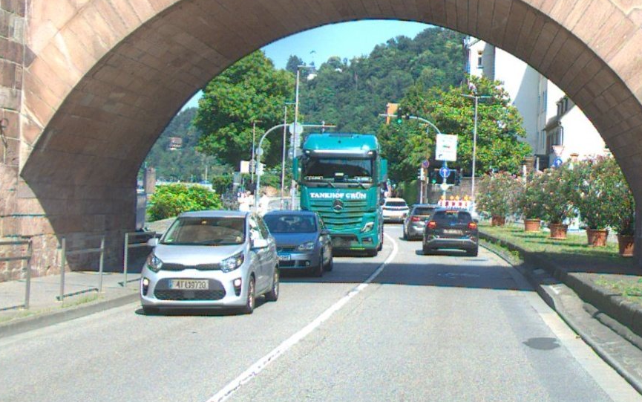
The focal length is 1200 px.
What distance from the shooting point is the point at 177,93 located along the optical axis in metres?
27.1

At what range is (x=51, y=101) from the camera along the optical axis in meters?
21.5

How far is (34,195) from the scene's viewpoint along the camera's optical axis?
73.0 ft

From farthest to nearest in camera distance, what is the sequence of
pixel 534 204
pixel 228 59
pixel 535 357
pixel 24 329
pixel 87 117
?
pixel 534 204
pixel 228 59
pixel 87 117
pixel 24 329
pixel 535 357

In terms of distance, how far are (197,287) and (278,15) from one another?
29.8 feet

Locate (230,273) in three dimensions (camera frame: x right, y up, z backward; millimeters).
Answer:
(-1308, -1012, -17749)

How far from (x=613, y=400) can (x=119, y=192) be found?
19099mm

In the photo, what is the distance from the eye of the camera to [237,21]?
80.5 ft

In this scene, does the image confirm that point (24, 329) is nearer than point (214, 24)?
Yes

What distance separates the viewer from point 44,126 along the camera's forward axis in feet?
70.6

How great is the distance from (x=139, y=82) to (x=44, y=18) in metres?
2.97

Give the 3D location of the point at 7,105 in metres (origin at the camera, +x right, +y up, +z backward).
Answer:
(-5.21, 1.53, -20.88)

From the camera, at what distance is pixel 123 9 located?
21.4 meters

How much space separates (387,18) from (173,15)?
277 inches

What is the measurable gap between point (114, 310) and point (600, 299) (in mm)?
7323

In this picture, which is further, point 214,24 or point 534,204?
point 534,204

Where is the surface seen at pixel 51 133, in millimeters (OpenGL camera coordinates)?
(-4729, 1136, -21974)

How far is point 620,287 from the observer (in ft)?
59.0

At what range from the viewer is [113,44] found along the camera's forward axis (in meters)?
21.4

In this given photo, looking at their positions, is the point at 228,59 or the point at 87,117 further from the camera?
the point at 228,59

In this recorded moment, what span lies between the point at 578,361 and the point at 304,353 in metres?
2.94

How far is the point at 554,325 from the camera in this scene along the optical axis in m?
16.7

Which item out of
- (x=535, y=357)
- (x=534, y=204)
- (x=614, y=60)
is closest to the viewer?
(x=535, y=357)
